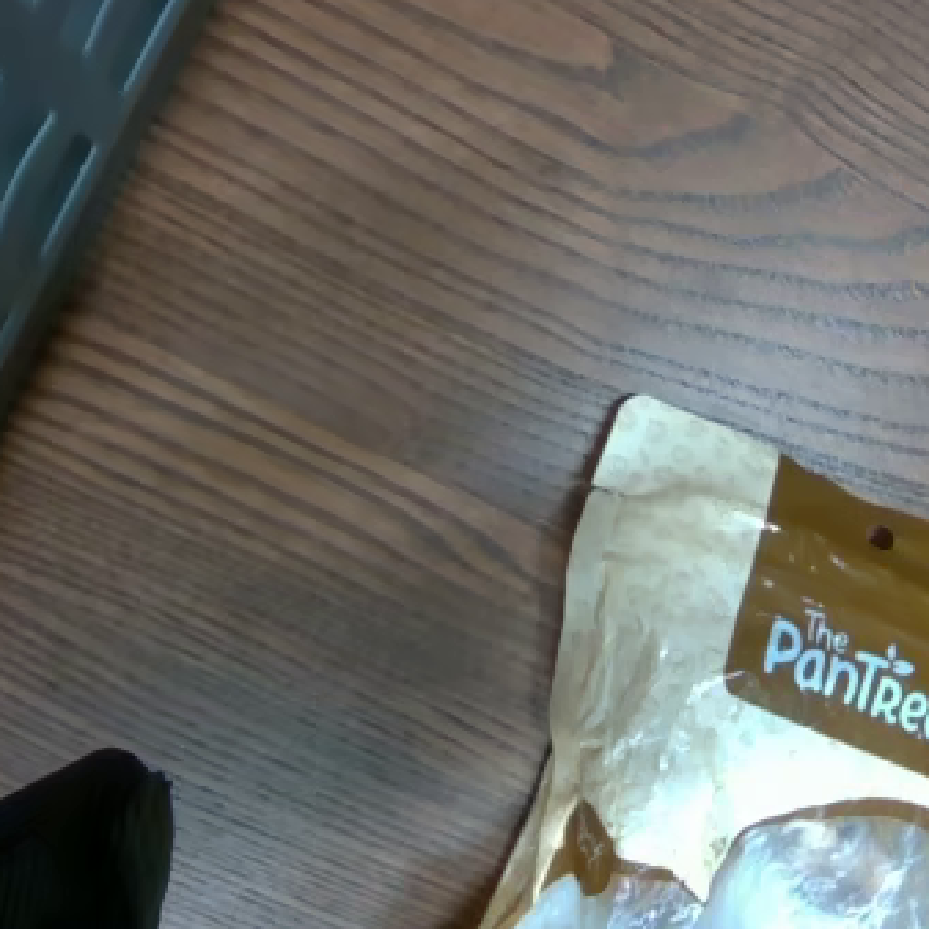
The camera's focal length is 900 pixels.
[INFO] jaw tips to the tan pouch forward along the gripper's pointing direction: 4.1 in
[INFO] the tan pouch L/R of the fingertips: Right
